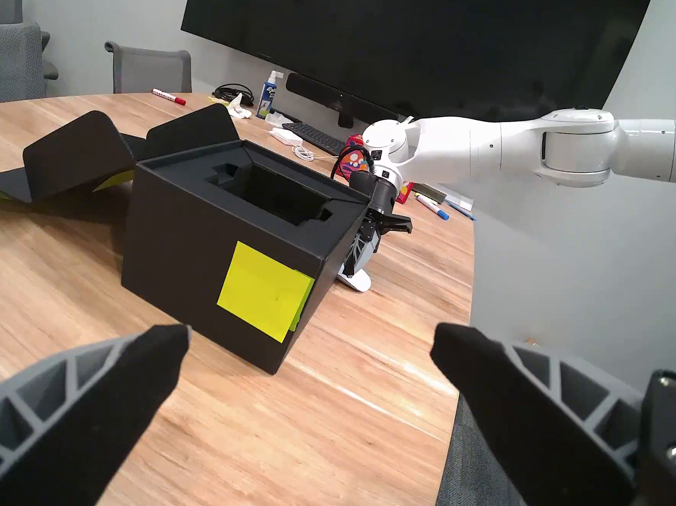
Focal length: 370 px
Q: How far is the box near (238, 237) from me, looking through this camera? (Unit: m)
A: approximately 0.339m
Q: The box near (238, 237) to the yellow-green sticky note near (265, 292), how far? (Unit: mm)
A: approximately 58mm
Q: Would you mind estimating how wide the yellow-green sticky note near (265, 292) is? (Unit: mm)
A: approximately 80mm
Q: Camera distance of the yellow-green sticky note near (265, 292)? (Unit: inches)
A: approximately 13.7in
